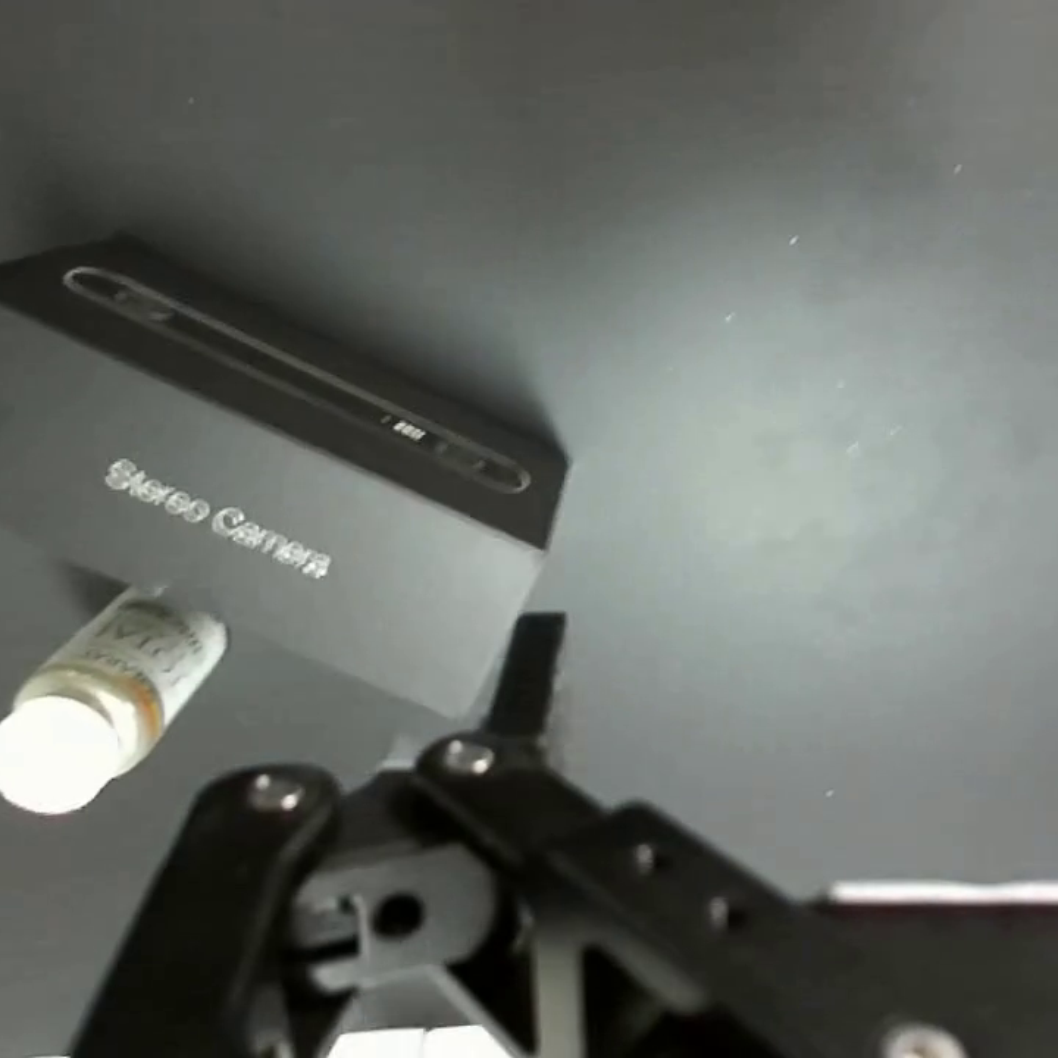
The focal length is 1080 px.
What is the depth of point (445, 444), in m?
0.40
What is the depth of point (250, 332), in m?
0.41
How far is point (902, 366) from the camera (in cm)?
43.9
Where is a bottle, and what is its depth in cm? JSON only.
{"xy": [108, 697], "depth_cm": 40.2}
